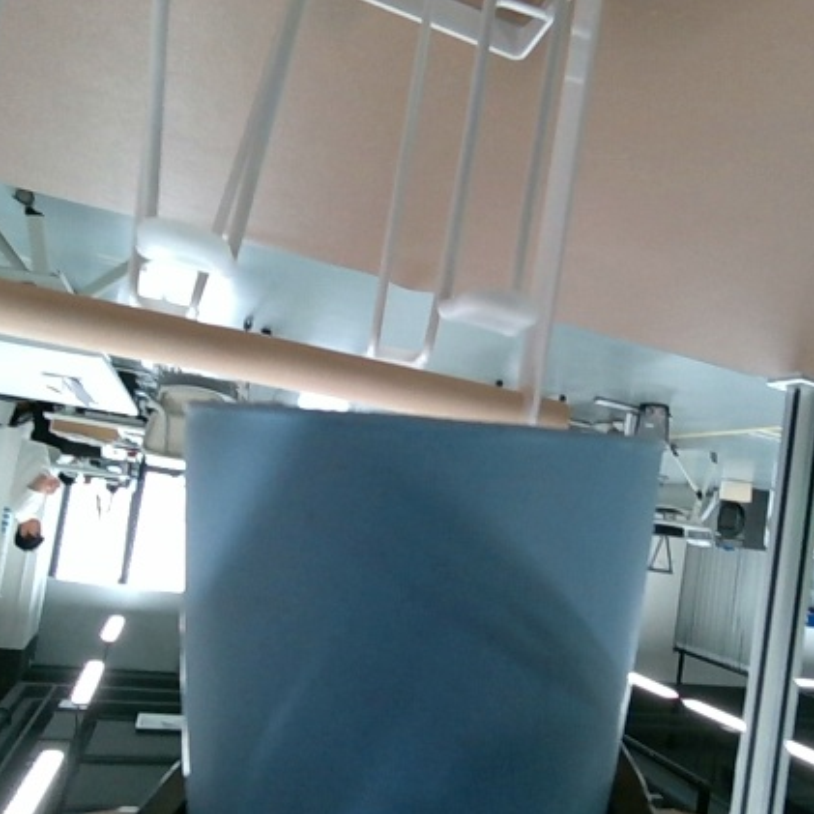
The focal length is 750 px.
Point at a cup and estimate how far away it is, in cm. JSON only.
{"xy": [414, 656], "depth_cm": 9.6}
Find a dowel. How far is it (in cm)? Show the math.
Position in the image: (128, 325)
Edges: (176, 366), (186, 317)
Apparent size = √((186 − 176)² + (366 − 317)²) = 50 px
True size ≈ 1.3 cm
Depth = focal length × true size / apparent size = 750 × 1.3 / 50 = 19.5 cm
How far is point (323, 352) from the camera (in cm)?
20.8
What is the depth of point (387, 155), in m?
0.431
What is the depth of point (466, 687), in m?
0.098
